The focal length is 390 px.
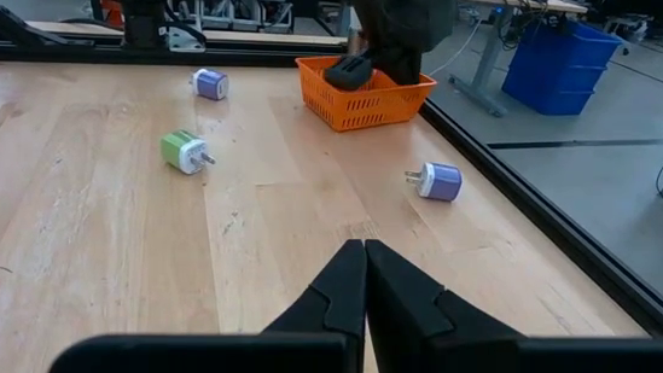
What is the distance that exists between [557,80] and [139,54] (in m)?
2.865

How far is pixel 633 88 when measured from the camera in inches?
145.37

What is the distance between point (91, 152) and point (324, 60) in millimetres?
298

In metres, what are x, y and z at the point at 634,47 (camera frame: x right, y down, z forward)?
(3.664, -1.681, 4.754)

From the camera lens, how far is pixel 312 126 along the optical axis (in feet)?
1.577

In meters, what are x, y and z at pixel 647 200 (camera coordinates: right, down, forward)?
(1.671, 0.077, 2.075)

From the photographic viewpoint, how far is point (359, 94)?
0.442 m

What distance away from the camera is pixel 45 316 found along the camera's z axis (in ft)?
0.752

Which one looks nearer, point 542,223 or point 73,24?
point 542,223

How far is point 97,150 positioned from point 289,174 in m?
0.188

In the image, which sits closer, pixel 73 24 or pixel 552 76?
pixel 73 24

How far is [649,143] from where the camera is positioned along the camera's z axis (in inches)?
107.54

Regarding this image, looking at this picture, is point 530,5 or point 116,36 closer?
point 116,36

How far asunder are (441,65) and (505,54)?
1.905 ft

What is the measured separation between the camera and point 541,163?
7.417 feet

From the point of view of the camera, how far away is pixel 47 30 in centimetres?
54.4

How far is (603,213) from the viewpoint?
1.917 meters

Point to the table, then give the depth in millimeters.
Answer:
(361, 216), 352 millimeters
